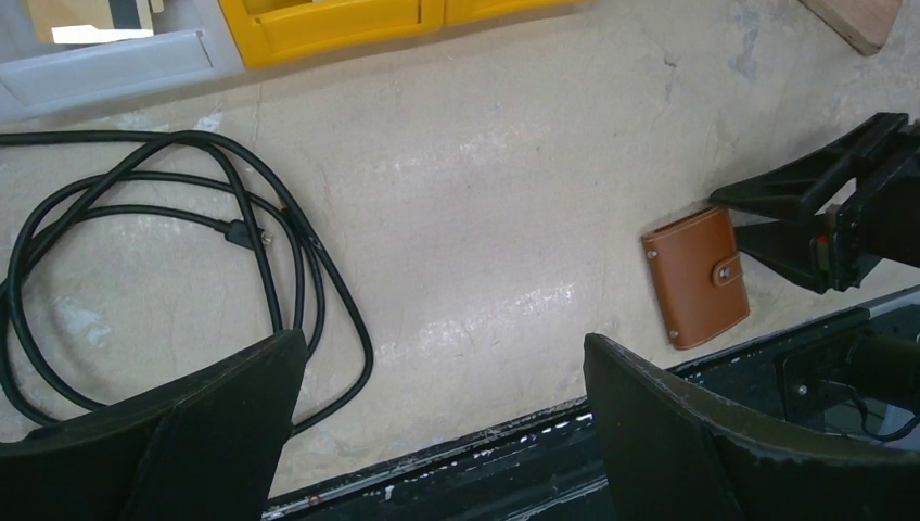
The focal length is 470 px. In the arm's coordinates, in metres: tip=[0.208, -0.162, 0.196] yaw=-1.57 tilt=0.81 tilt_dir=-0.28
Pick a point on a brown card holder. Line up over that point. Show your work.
Brown card holder: pixel (691, 250)
Going straight down, the gripper lands at: (378, 281)
Offset right in the picture ≈ 0.250 m
Offset up in the picture ≈ 0.020 m
Picture right, in the arm's axes = (cos(yaw), sin(yaw)) = (cos(-1.57), sin(-1.57)) = (0.001, -1.000)
Picture up, in the arm's axes = (-sin(yaw), cos(yaw)) = (1.000, 0.001)
Move = offset right · picture right + offset up · picture up = 0.250 · (0.001, -1.000) + 0.020 · (1.000, 0.001) = (0.020, -0.250) m
Goal = tip + move = (0.208, -0.162) + (0.020, -0.250) = (0.228, -0.412) m
Length of the move = √(0.020² + (-0.250)²) = 0.251 m
Already lined up (within 0.02 m)? 0.251 ≥ 0.02, so no
